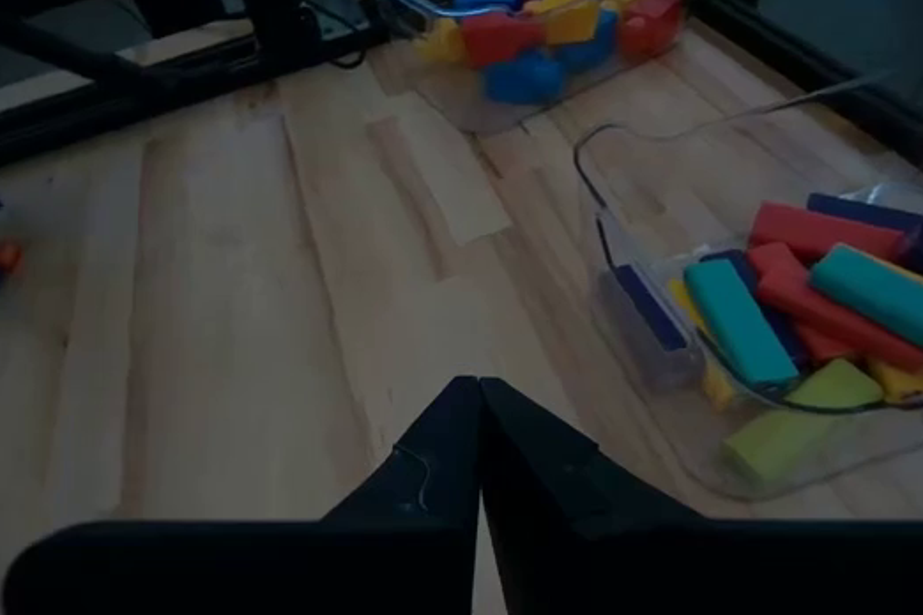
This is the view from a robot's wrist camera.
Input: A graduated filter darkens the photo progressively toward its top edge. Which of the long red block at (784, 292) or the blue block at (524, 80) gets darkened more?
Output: the blue block
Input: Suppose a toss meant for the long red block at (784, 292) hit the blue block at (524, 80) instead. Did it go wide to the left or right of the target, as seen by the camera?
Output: left
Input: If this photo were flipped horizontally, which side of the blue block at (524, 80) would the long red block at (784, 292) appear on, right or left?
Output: left
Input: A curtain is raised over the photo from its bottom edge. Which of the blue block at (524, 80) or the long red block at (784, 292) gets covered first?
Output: the long red block
